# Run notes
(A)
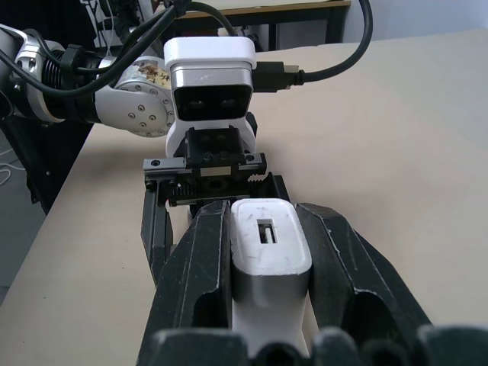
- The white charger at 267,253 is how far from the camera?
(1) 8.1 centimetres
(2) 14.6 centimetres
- 1
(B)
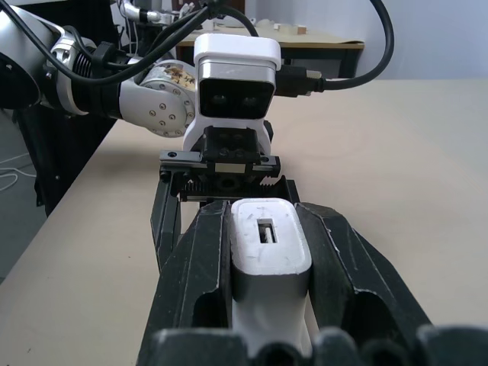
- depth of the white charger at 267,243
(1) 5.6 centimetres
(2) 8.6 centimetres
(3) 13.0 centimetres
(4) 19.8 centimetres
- 2
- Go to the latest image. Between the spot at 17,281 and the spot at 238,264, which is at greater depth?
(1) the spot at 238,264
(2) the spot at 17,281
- 2
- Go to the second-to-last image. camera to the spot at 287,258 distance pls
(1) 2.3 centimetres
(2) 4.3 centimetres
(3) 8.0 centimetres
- 3
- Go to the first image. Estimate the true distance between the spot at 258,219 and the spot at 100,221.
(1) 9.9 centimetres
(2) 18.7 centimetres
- 2
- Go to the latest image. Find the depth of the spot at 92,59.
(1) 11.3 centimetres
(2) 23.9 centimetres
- 2
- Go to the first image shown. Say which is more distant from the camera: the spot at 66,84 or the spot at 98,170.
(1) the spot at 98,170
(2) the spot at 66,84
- 1
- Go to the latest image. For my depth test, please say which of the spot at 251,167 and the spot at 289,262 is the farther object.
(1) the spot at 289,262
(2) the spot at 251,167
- 2
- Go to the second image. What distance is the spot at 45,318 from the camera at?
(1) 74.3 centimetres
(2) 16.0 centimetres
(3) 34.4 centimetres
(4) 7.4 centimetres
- 2
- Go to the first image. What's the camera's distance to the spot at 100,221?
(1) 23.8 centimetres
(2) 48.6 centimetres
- 1
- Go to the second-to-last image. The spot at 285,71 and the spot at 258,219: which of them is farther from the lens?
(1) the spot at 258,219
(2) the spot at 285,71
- 2
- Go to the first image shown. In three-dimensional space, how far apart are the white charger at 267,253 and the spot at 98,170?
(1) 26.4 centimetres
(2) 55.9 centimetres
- 1
